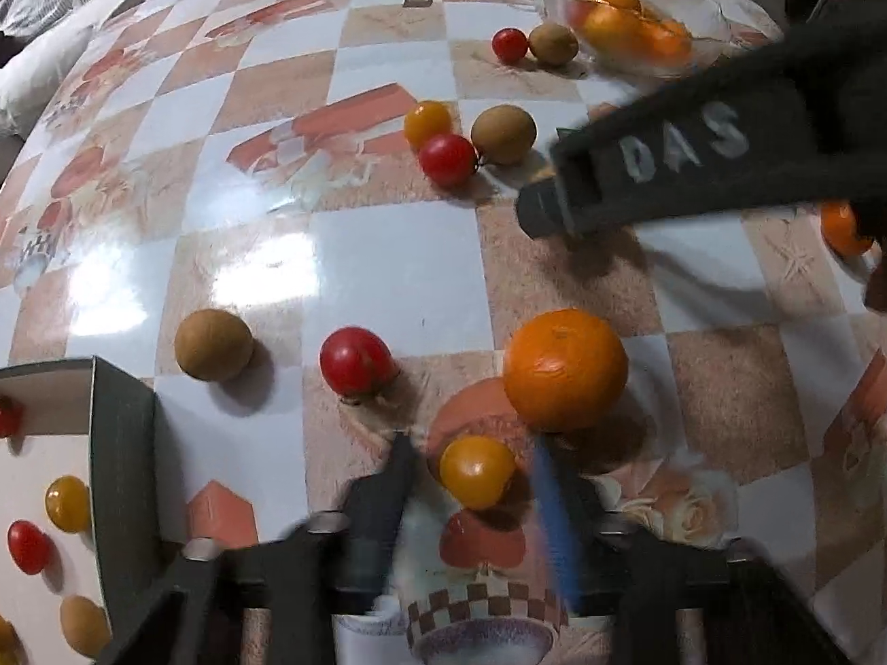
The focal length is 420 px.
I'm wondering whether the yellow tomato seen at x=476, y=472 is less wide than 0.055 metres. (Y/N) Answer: Y
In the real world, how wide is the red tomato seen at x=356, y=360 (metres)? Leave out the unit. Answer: 0.022
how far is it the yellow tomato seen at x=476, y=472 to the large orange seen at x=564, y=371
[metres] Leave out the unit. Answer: 0.037
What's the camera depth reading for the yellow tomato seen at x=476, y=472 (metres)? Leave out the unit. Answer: 0.112
